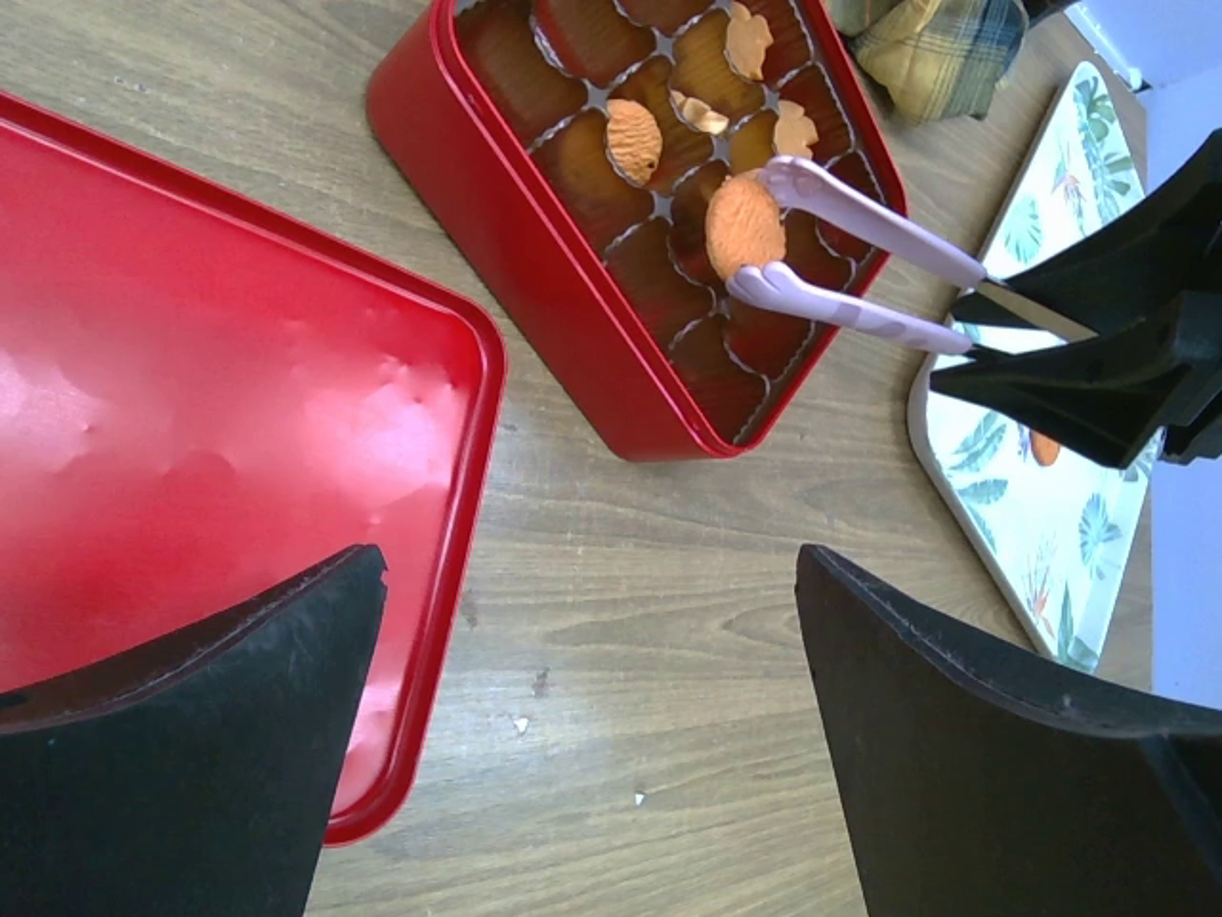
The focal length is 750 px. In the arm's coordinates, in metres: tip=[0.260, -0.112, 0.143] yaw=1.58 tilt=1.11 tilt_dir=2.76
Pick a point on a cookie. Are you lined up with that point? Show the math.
Cookie: at (745, 234)
Going straight down, the gripper lands at: (362, 554)
Offset right in the image ≈ 0.108 m
Offset up in the image ≈ 0.113 m
Image right, in the arm's axes = (cos(yaw), sin(yaw)) = (cos(1.58), sin(1.58)) = (-0.009, 1.000)
Image up, in the arm's axes = (-sin(yaw), cos(yaw)) = (-1.000, -0.009)
Move = offset right * image right + offset up * image up = 0.108 * (-0.009, 1.000) + 0.113 * (-1.000, -0.009) = (-0.114, 0.107) m
Target = tip + move = (0.260, -0.112) + (-0.114, 0.107) = (0.146, -0.005) m
Length of the move = sqrt((-0.114)^2 + 0.107^2) = 0.156 m
Lined up (within 0.02 m)? 0.156 >= 0.02, so no
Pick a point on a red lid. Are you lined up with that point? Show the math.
Red lid: at (239, 400)
Going straight down, the gripper lands at: (362, 554)
Offset right in the image ≈ -0.040 m
Offset up in the image ≈ 0.047 m
Image right, in the arm's axes = (cos(yaw), sin(yaw)) = (cos(1.58), sin(1.58)) = (-0.009, 1.000)
Image up, in the arm's axes = (-sin(yaw), cos(yaw)) = (-1.000, -0.009)
Move = offset right * image right + offset up * image up = -0.040 * (-0.009, 1.000) + 0.047 * (-1.000, -0.009) = (-0.047, -0.040) m
Target = tip + move = (0.260, -0.112) + (-0.047, -0.040) = (0.213, -0.152) m
Length of the move = sqrt((-0.047)^2 + (-0.040)^2) = 0.062 m
Lined up (within 0.02 m)? 0.062 >= 0.02, so no
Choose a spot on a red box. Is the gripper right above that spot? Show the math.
Red box: at (434, 119)
Going straight down, the gripper lands at: (362, 554)
Offset right in the image ≈ 0.003 m
Offset up in the image ≈ 0.135 m
Image right, in the arm's axes = (cos(yaw), sin(yaw)) = (cos(1.58), sin(1.58)) = (-0.009, 1.000)
Image up, in the arm's axes = (-sin(yaw), cos(yaw)) = (-1.000, -0.009)
Move = offset right * image right + offset up * image up = 0.003 * (-0.009, 1.000) + 0.135 * (-1.000, -0.009) = (-0.135, 0.002) m
Target = tip + move = (0.260, -0.112) + (-0.135, 0.002) = (0.125, -0.110) m
Length of the move = sqrt((-0.135)^2 + 0.002^2) = 0.135 m
Lined up (within 0.02 m)? 0.135 >= 0.02, so no
